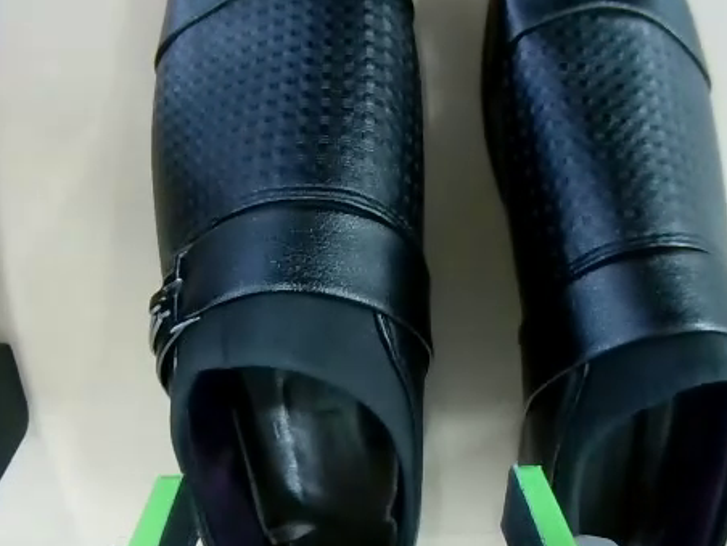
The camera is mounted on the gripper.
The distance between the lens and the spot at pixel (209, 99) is 16.4 cm.
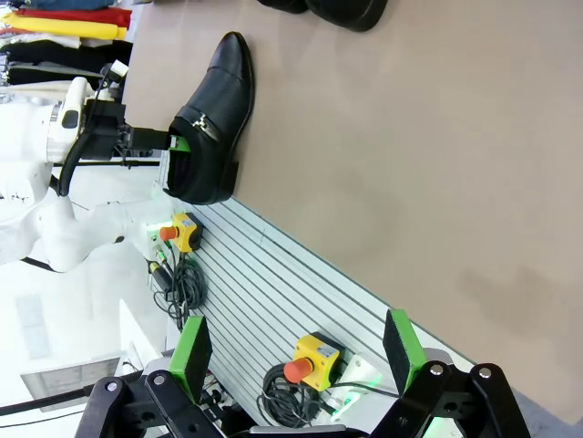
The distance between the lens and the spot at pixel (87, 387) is 50.3 cm.
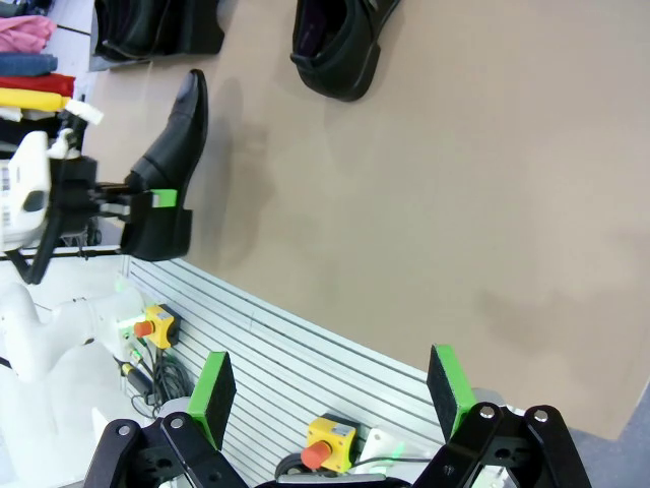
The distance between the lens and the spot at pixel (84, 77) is 254.6 cm.
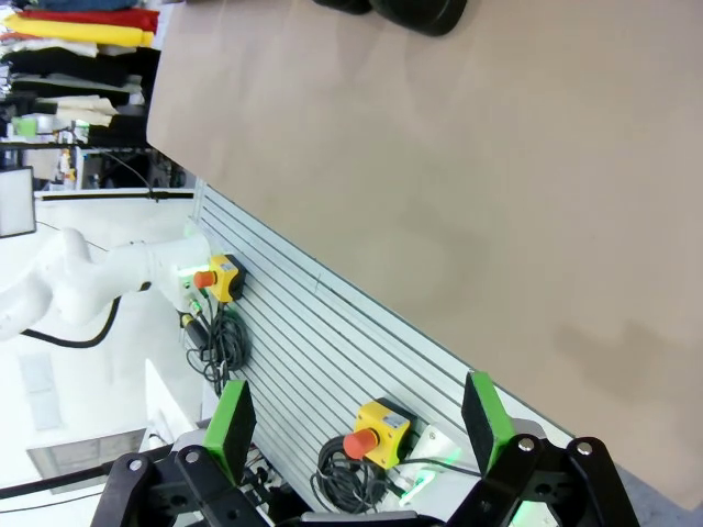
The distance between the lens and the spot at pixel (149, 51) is 153.2 cm.
